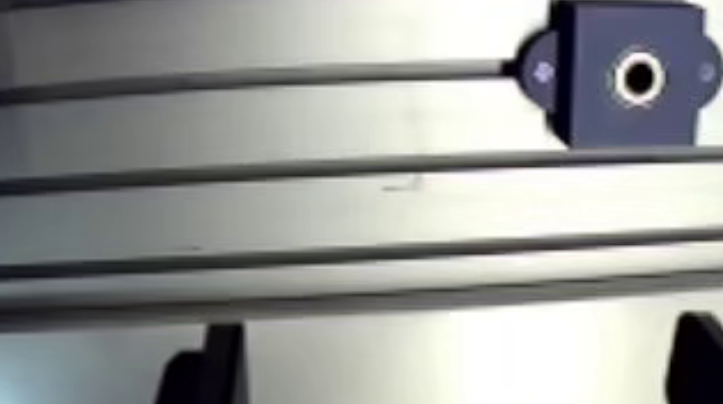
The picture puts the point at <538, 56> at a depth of 17.4 inches.
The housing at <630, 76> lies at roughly 17.4 inches from the camera.
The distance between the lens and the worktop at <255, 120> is 17.7 inches.
